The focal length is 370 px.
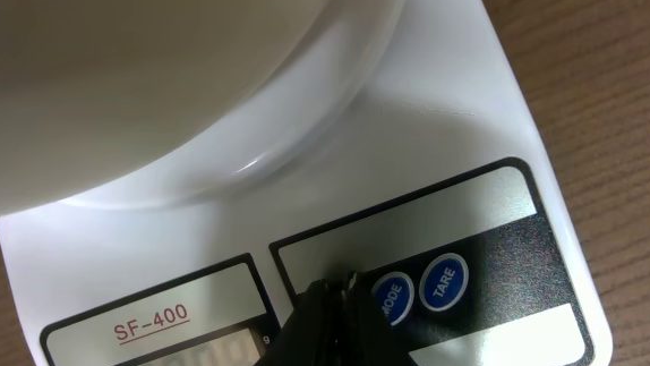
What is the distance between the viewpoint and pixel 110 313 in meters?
0.105

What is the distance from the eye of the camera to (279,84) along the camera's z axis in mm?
85

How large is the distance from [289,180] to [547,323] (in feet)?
0.242

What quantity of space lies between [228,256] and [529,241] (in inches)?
3.01

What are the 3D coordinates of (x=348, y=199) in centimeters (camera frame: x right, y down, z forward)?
(0.6, 0.4, 9.3)

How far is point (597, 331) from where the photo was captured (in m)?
0.087

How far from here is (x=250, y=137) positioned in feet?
0.294

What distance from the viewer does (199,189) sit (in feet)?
0.321

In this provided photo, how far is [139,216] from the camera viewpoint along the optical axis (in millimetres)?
103

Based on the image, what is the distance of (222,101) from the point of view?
0.083 m

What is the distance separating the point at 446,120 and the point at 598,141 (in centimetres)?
5.1

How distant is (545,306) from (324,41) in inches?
3.28

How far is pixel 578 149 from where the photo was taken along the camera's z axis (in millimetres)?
102

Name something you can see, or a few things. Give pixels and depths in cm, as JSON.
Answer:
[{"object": "small white scale", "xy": [509, 141], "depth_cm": 8.7}]

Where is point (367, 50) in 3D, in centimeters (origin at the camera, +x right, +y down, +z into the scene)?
(1.0, -3.1, 8.5)
